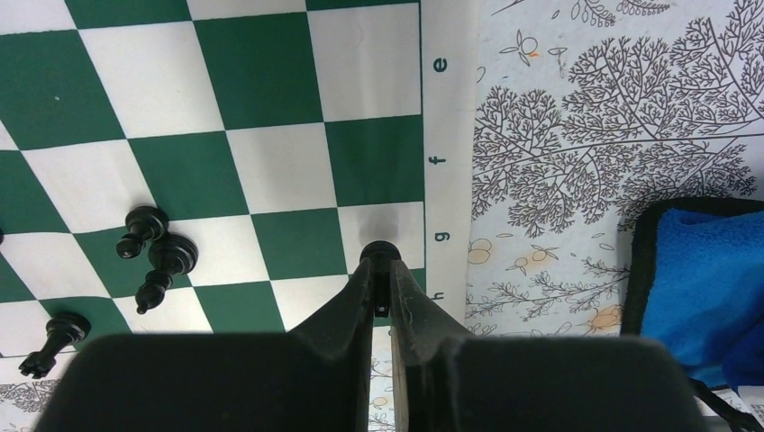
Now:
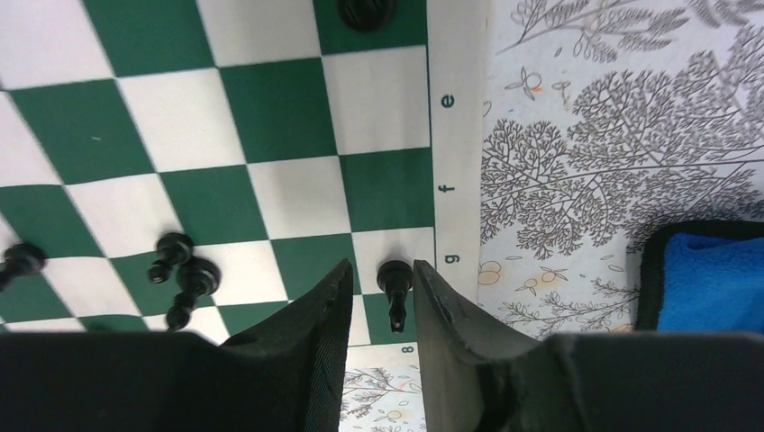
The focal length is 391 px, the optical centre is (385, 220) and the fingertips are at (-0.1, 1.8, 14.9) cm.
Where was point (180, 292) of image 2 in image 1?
[152, 269]
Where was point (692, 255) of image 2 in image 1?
[684, 229]
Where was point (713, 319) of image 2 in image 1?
[701, 297]
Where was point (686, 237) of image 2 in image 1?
[679, 212]
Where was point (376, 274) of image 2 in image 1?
[360, 253]
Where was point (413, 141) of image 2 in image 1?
[403, 108]
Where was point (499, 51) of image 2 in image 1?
[495, 12]
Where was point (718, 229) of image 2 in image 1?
[708, 206]
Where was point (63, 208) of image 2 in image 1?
[20, 177]
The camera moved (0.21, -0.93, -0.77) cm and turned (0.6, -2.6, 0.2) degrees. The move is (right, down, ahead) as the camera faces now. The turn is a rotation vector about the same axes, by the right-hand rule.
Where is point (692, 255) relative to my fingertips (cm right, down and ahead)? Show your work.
Same point in image 1: (684, 229)
Lens distortion: small
With the camera's turn undone = (684, 229) rotated by (-0.6, 2.6, -0.2) degrees = (713, 232)
Shift in y = 232 - 255 = -23 px
Pixels from centre = 232 - 220 = 12 px
Depth = (focal length * move down - pixels from centre * move ahead) / shift = (391 * (-0.93) - 12 * (-0.77)) / (-23) = (-363.63 - (-9.24)) / (-23) = -354.39 / (-23) = 15.4 cm
Right of the camera ~ 12.3 cm
Down from the camera ~ 1.4 cm
From the fingertips = (right, down, depth) - fingertips = (12.3, 1.4, 15.4) - (-0.1, 1.8, 14.9) = (12.4, -0.4, 0.5) cm
Is that point where the fingertips would close? no
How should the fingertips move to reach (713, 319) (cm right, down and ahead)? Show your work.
Same point in image 1: (701, 297)
Lens distortion: small, but the shift is too small to rely on once the turn is undone
Estimated depth ~ 19.3 cm
Right of the camera ~ 16.4 cm
Down from the camera ~ 5.0 cm
From the fingertips = (right, down, depth) - fingertips = (16.4, 5.0, 19.3) - (-0.1, 1.8, 14.9) = (16.5, 3.2, 4.4) cm
Is that point where the fingertips would close? no
